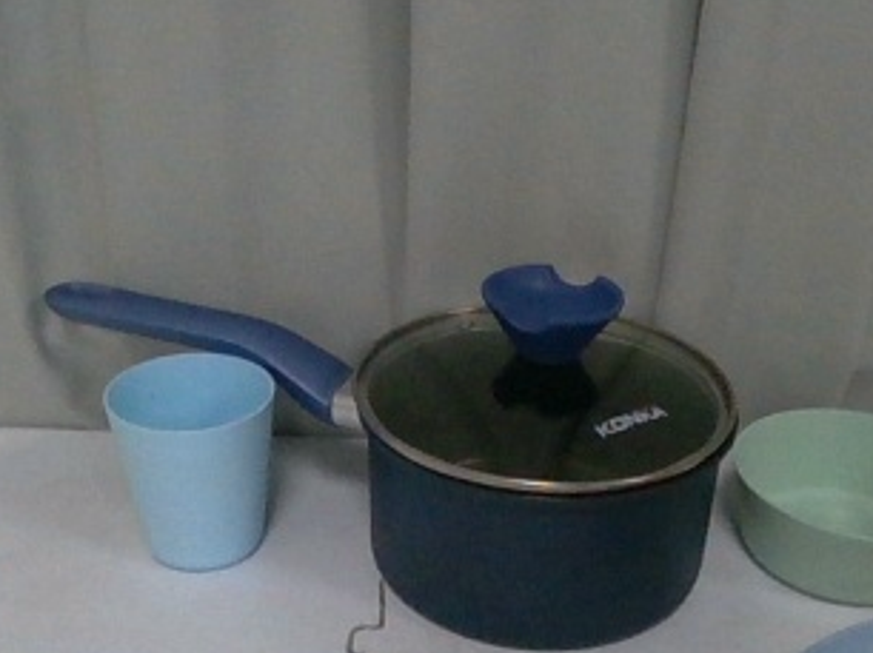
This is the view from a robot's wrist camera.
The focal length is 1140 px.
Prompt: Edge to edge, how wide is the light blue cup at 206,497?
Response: ~7 cm

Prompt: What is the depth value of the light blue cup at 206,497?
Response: ~52 cm

